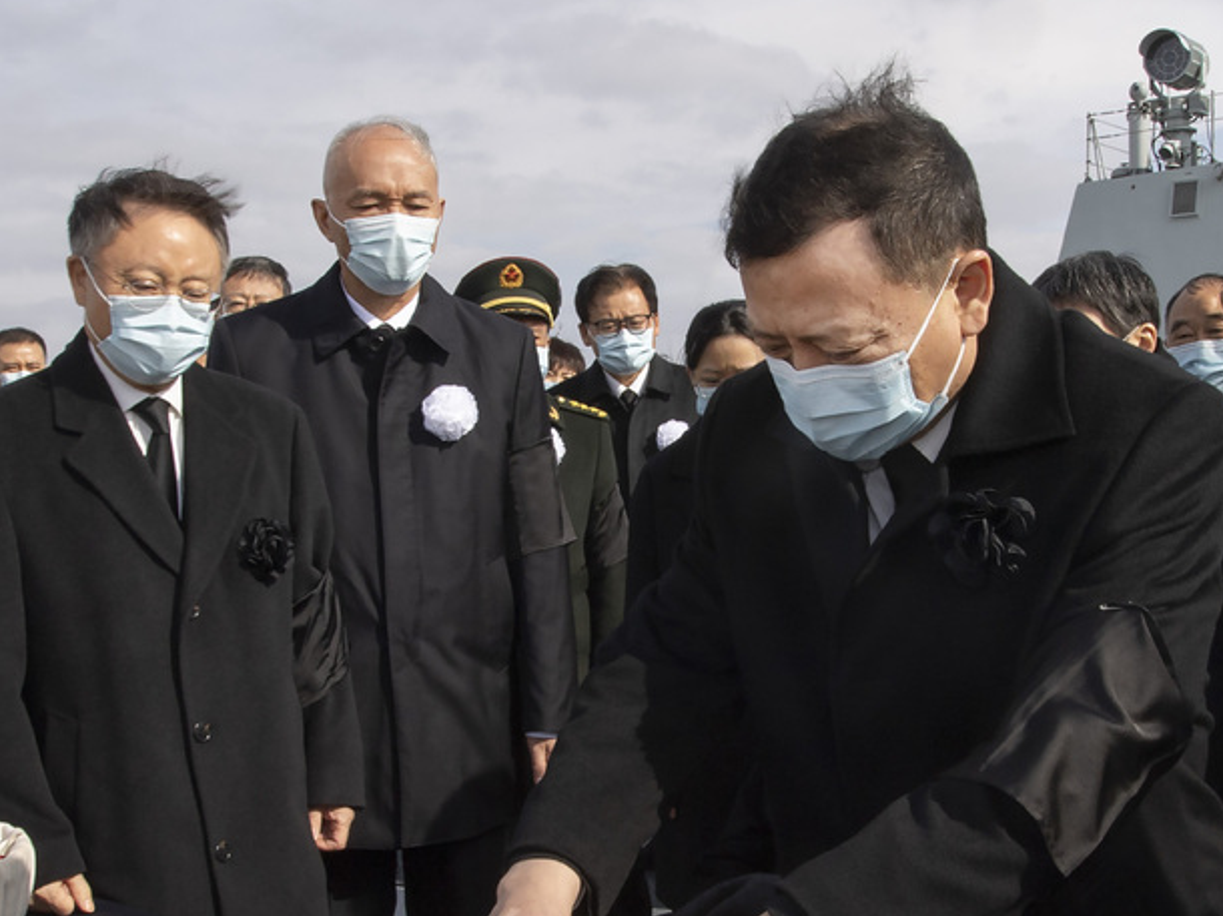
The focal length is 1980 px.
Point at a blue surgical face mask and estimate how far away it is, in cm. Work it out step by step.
Pixel: (863, 397)
Endpoints: (802, 429), (965, 343)
Apparent size = √((965 − 802)² + (429 − 343)²) = 184 px
True size ≈ 13.3 cm
Depth = focal length × true size ÷ apparent size = 1980 × 13.3 ÷ 184 = 143.1 cm
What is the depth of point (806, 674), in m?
1.524
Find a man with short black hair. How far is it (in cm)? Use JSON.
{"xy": [911, 698], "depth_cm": 144.2}
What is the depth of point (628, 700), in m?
1.571
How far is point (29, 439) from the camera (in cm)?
201.8
